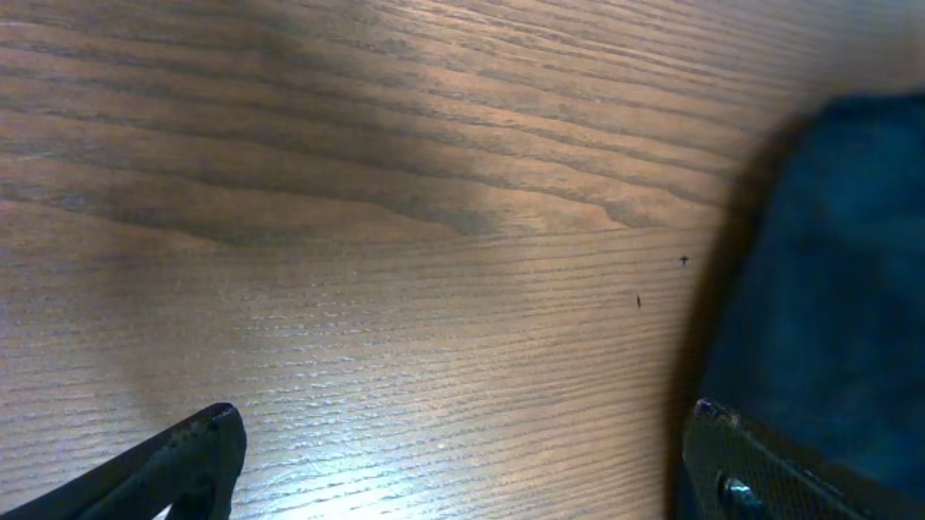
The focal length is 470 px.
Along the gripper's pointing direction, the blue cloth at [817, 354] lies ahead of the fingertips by 10.1 centimeters.
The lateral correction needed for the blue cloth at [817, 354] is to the right.
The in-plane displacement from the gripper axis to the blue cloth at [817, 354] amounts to 16.0 centimeters right and 5.9 centimeters down.
